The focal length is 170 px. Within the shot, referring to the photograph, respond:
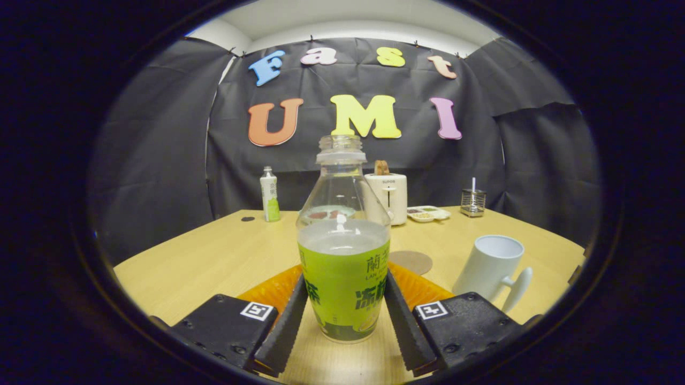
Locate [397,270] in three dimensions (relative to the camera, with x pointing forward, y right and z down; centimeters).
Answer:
(12.4, 4.0, 6.9)

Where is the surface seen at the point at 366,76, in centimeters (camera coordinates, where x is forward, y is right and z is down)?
(74.3, 10.8, -78.7)

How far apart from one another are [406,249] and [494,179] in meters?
0.89

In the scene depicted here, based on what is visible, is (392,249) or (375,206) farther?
(392,249)

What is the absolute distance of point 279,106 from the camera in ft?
2.46

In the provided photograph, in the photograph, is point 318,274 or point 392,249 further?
point 392,249

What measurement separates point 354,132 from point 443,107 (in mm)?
558

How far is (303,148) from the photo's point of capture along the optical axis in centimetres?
77.0

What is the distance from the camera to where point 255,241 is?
1.242ft

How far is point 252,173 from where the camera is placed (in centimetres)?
77.5

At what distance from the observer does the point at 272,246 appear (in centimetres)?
36.0

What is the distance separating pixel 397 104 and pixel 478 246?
0.88 m

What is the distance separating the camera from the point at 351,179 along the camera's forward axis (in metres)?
0.11

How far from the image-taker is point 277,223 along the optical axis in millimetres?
550

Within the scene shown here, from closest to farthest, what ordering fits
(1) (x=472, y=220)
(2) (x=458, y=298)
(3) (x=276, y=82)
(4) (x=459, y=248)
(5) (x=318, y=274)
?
(2) (x=458, y=298), (5) (x=318, y=274), (4) (x=459, y=248), (1) (x=472, y=220), (3) (x=276, y=82)

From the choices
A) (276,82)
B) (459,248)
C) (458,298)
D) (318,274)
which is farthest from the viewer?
(276,82)

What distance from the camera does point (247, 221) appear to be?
0.56 metres

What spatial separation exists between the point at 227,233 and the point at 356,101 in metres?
0.87

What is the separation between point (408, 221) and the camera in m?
0.54

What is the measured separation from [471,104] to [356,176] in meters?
1.19

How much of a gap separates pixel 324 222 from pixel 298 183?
0.72 m

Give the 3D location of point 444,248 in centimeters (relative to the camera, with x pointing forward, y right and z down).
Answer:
(32.6, 22.0, 13.6)
